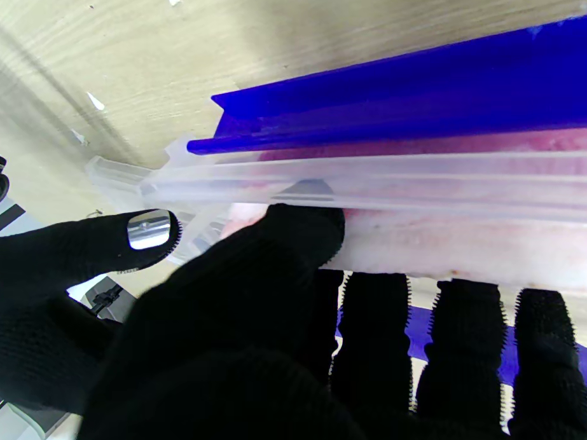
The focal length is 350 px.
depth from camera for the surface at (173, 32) 16.0 centimeters
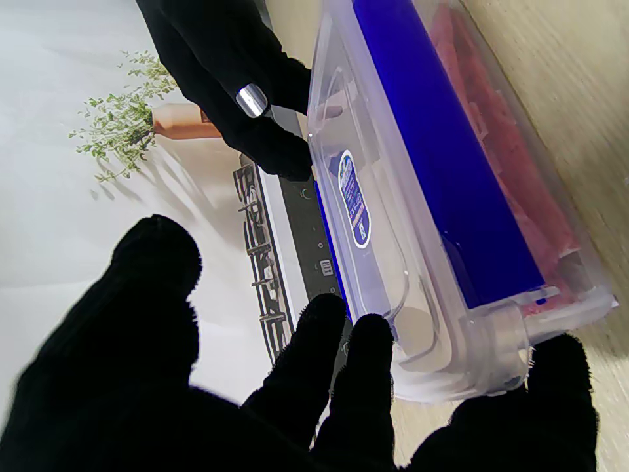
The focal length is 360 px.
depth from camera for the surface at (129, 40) 82.0 centimeters
